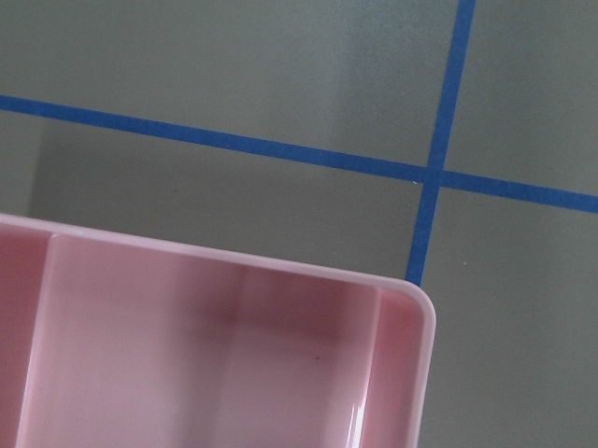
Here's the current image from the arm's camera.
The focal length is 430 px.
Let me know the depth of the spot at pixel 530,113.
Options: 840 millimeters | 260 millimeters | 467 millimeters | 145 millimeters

260 millimeters

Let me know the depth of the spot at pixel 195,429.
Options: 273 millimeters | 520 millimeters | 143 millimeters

273 millimeters

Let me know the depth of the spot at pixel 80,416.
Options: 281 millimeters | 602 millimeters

281 millimeters

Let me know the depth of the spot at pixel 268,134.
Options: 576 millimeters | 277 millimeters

277 millimeters

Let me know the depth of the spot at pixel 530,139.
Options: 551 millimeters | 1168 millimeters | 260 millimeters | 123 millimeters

260 millimeters

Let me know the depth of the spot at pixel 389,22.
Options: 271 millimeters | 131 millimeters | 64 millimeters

271 millimeters

